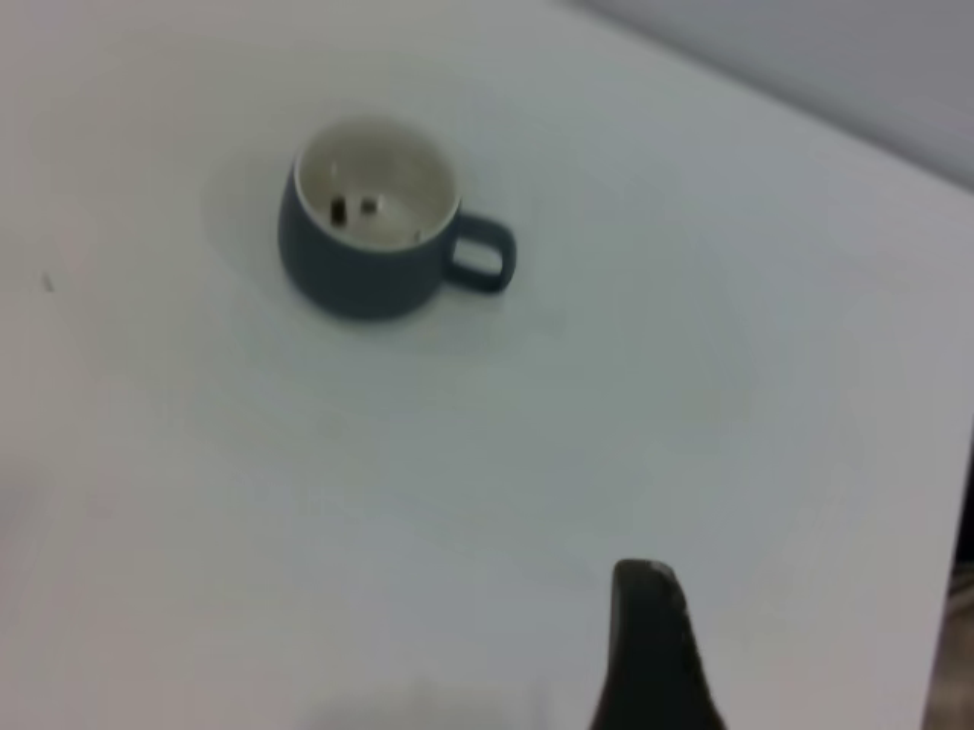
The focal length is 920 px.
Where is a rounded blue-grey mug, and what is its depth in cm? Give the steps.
Pixel: (373, 221)
Opposite edges: (368, 118), (412, 310)
Size in the image = √((412 − 368)² + (310 − 118)²) = 197 px
Physical size ≈ 10.2 cm
Distance from the camera = focal length × physical size ÷ size in the image = 920 × 10.2 ÷ 197 = 47.6 cm
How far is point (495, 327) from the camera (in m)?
0.53
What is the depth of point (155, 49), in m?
0.55
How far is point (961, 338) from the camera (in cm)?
59.3
